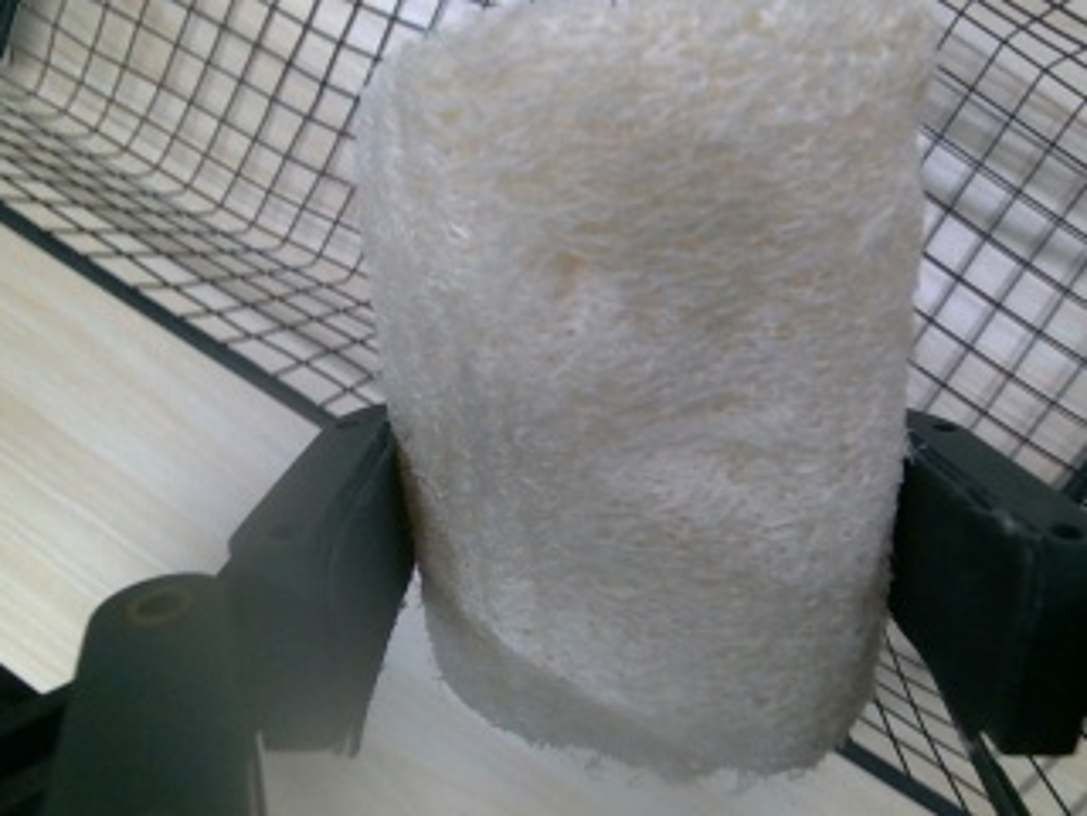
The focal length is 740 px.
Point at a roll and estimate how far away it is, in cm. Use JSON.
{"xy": [640, 379], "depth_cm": 6.7}
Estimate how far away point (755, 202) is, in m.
0.060
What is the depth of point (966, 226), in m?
0.197
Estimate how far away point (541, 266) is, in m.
0.064
